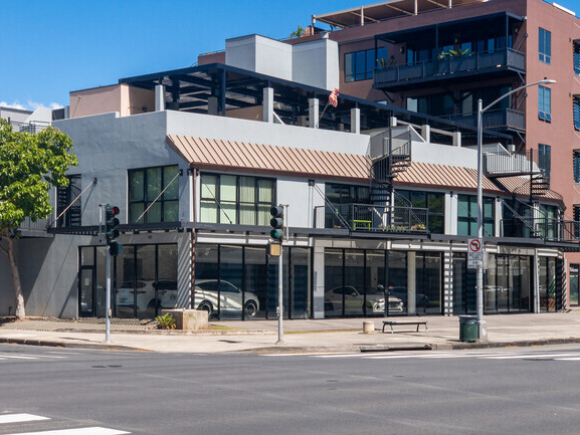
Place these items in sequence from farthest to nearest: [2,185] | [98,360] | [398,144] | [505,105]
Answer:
[505,105] > [398,144] > [2,185] > [98,360]

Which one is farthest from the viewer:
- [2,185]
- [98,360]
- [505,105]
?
[505,105]

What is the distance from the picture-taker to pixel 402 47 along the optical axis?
196 feet

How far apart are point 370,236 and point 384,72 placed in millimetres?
23851

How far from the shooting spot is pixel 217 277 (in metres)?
33.6

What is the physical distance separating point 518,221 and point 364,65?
21.1m

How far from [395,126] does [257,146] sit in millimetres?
9176

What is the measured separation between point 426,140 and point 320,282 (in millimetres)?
11645

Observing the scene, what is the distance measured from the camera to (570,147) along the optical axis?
5744cm

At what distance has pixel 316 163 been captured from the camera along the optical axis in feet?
121

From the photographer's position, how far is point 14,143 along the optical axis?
3318 centimetres

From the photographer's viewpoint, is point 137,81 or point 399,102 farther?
point 399,102

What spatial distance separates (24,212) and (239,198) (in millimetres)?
8412

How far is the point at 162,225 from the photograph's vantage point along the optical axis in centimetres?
3200

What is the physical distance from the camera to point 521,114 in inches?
2092

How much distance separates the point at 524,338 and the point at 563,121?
30631 mm

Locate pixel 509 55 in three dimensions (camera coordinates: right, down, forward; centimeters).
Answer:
(1345, -993, 5228)

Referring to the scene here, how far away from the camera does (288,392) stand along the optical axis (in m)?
14.1

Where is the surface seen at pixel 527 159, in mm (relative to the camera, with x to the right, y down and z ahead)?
(13022, -3200, 46773)

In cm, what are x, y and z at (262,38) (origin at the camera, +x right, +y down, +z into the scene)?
(-154, -1018, 4837)

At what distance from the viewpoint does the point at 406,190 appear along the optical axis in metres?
40.4
